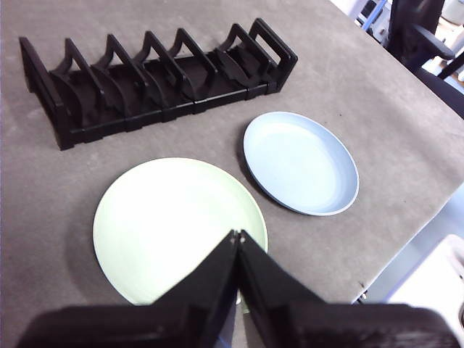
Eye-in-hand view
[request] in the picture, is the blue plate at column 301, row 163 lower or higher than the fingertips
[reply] higher
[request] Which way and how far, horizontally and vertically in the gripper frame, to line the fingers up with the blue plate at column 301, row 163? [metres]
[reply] right: 0.106; down: 0.101
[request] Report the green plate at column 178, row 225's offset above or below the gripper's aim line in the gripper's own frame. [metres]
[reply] down: 0.127
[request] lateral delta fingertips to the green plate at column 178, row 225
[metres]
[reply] left: 0.072
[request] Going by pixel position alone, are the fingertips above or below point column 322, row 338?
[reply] above
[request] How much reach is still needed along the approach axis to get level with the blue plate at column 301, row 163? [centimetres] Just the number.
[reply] 40.0
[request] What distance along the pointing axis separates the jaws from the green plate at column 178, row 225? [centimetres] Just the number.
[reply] 23.9
